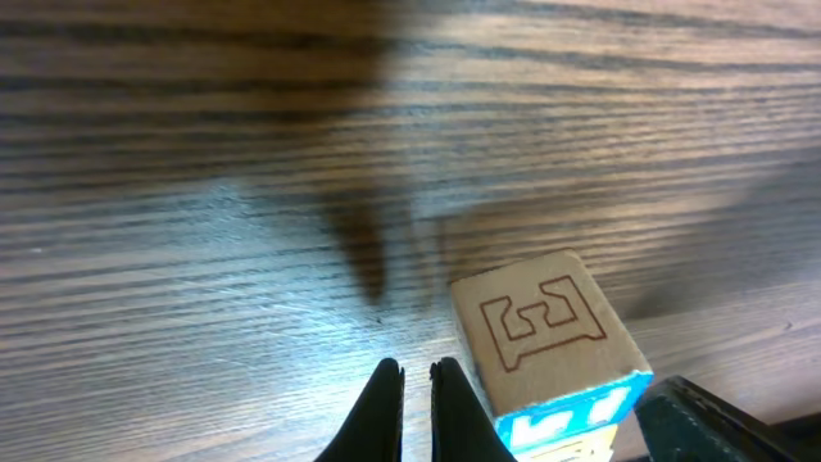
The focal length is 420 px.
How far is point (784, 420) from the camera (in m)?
0.340
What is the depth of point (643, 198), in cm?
8.7
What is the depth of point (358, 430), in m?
0.063
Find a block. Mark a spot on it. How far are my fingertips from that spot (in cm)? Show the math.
Where the fingertips would meet: pixel (408, 379), depth ~ 9.5 cm
Block: pixel (562, 371), depth ~ 7.8 cm
Forward = object depth - fingertip depth = 7.8 - 9.5 = -1.7 cm
Right of the fingertips ~ 2.9 cm
Down from the fingertips ~ -0.8 cm
Straight-line distance = sqrt(forward**2 + right**2 + down**2) = sqrt((-1.7)**2 + 2.9**2 + (-0.8)**2) = 3.5 cm
